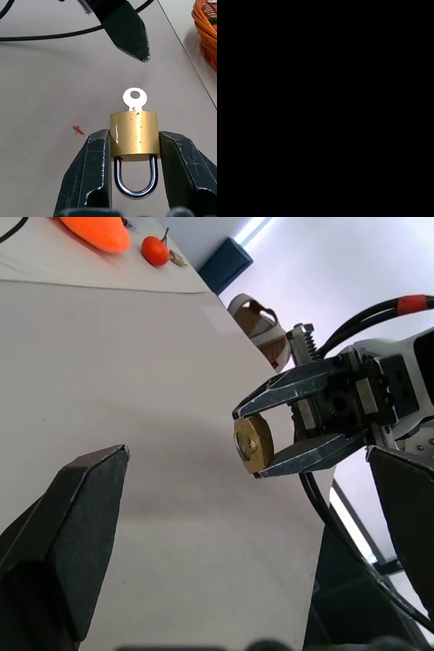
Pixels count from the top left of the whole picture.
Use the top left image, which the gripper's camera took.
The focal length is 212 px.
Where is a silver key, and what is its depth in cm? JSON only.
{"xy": [134, 98], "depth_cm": 12.1}
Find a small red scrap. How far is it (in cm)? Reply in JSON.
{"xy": [78, 129], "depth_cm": 23.6}
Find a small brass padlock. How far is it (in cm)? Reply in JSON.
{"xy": [135, 136], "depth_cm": 9.9}
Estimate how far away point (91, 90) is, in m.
0.275
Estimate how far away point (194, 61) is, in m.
0.392
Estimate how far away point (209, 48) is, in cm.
36.3
